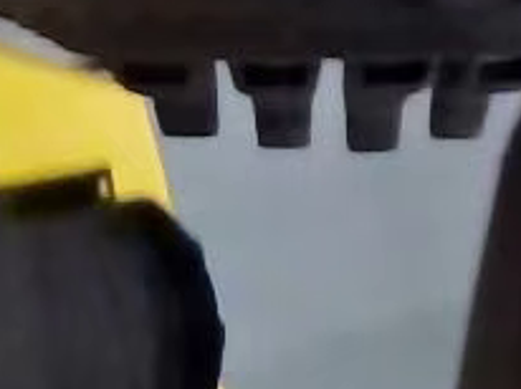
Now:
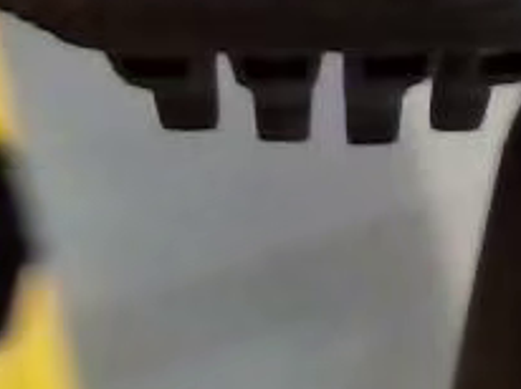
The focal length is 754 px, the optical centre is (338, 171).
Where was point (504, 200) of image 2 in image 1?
on the gripper
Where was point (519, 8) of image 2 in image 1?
on the gripper
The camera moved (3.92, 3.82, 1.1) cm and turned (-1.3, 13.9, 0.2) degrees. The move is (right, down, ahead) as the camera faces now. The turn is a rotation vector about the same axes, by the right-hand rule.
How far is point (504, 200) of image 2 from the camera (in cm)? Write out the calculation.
Match in image 1: it moves with the camera, so can't triangulate
Estimated depth ≈ 7.0 cm
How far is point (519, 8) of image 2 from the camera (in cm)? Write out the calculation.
Match in image 1: it moves with the camera, so can't triangulate
Estimated depth ≈ 6.2 cm
